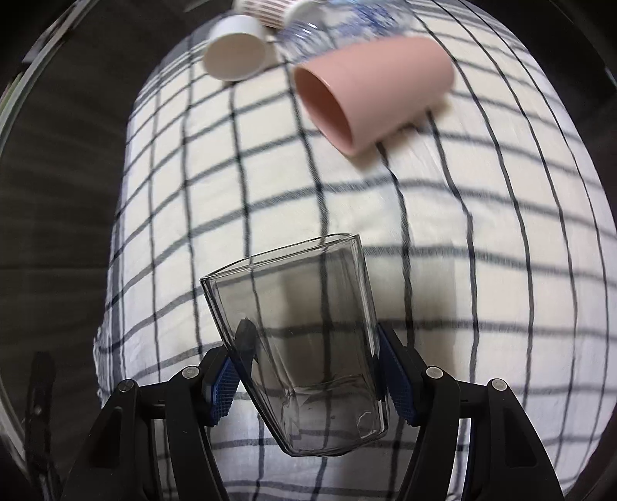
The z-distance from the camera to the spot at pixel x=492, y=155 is 136 millimeters.
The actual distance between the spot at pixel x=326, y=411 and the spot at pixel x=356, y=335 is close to 41 millimeters.
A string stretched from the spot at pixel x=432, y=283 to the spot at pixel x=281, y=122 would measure 179 millimeters.
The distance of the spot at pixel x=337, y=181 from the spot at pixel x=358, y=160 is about 23 millimeters.
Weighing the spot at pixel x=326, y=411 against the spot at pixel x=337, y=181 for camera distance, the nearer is the spot at pixel x=326, y=411.
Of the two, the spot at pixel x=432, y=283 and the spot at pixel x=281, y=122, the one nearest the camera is the spot at pixel x=432, y=283.
